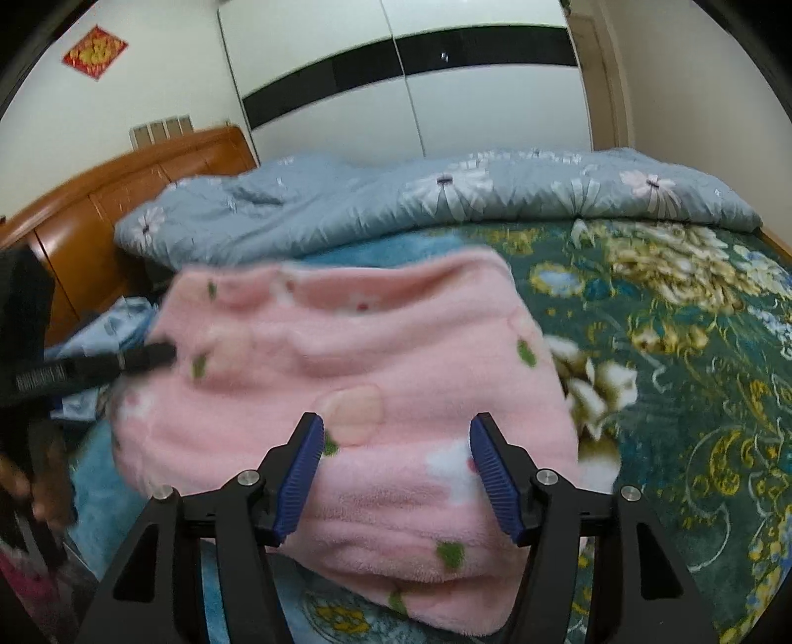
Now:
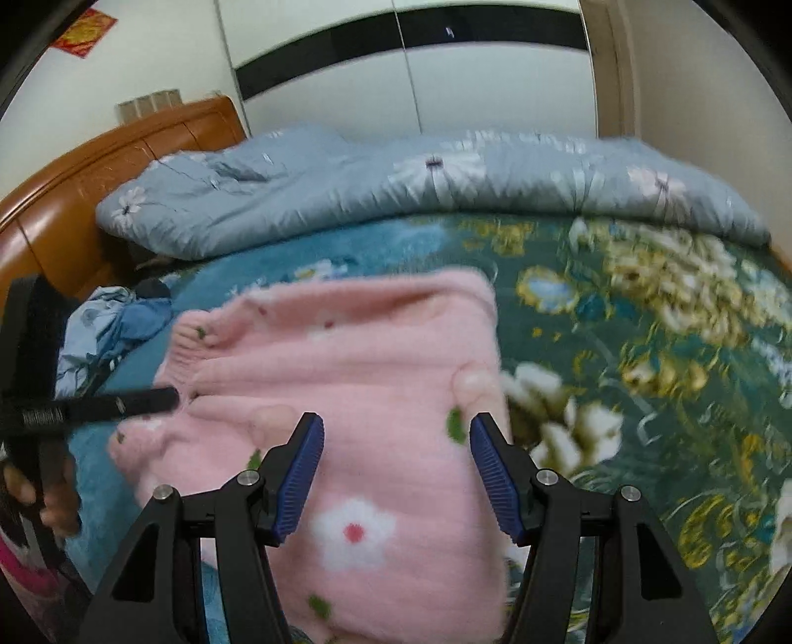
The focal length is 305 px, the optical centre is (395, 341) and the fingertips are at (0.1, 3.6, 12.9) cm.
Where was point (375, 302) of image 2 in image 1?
[406, 283]
